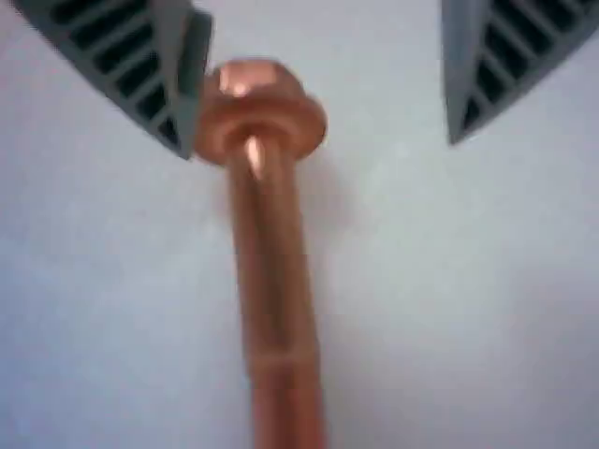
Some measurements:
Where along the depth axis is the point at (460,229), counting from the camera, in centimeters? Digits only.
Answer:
17
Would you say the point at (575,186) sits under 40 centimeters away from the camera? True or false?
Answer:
true
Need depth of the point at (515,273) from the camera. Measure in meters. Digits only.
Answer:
0.18
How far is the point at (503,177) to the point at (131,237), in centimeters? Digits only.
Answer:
14
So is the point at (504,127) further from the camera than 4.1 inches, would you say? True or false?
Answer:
true
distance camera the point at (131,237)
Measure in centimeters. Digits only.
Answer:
17
